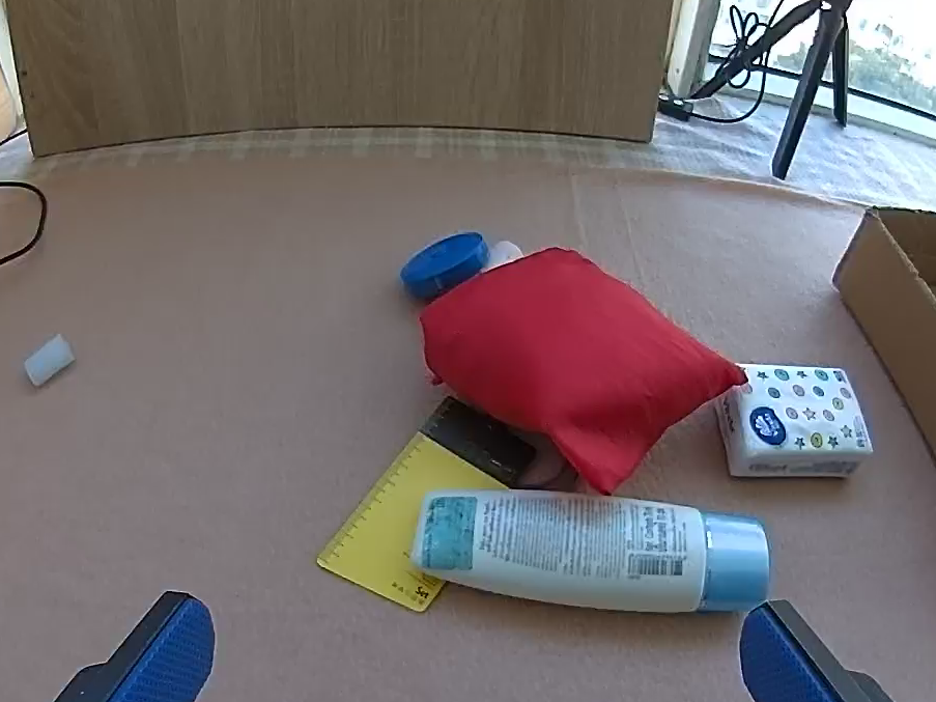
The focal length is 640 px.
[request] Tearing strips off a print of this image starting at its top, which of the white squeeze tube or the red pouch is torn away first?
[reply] the red pouch
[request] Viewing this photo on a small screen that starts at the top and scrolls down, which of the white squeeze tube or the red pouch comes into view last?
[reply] the white squeeze tube
